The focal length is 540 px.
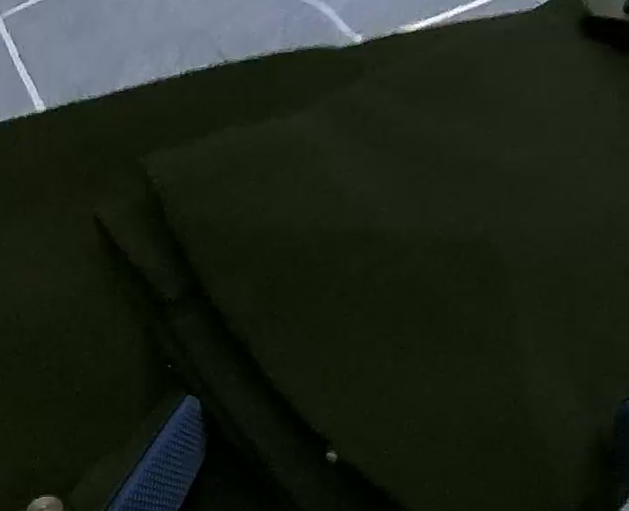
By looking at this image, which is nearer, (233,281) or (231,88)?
(233,281)

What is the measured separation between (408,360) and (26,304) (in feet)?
0.317

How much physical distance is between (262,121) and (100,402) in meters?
0.093

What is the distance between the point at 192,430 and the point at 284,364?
0.086 ft

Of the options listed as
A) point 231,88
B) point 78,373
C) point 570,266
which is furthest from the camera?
point 231,88

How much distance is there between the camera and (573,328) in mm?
134

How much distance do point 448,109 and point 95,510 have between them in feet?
0.508

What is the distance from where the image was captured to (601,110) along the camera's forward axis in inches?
7.32

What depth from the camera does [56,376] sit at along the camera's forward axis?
11.7 centimetres

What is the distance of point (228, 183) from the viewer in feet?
0.468

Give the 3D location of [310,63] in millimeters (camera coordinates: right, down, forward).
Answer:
(-3, -67, 183)

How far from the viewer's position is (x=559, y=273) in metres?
0.143

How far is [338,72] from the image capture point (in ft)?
0.595

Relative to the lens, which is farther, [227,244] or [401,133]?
[401,133]

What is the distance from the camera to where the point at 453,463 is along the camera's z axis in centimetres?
11.2

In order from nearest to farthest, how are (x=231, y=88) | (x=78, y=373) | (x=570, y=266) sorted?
(x=78, y=373) → (x=570, y=266) → (x=231, y=88)

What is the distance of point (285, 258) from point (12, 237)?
0.077 m

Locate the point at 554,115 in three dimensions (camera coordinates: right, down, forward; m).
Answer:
(0.087, -0.052, 0.180)

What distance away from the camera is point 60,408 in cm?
11.4

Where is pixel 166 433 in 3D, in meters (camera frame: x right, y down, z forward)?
(-0.029, 0.034, 0.097)

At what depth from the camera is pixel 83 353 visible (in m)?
0.121

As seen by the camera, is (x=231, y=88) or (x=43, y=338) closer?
(x=43, y=338)

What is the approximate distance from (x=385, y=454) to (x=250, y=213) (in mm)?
68
